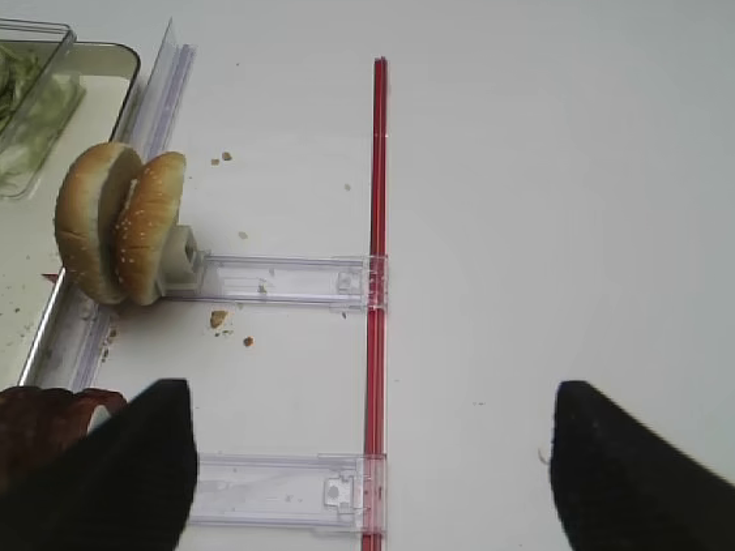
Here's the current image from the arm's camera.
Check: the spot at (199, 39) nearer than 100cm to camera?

Yes

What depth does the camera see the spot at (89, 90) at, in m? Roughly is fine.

Depth: 0.49m.

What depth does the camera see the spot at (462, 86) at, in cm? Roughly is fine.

That's 50cm.

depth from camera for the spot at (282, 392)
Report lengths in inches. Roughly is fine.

The spot at (282, 392) sits about 14in away.

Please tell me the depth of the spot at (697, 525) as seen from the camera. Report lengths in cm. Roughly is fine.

Around 7cm.

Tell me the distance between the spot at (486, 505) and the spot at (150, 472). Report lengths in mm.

About 259mm, straight-line.

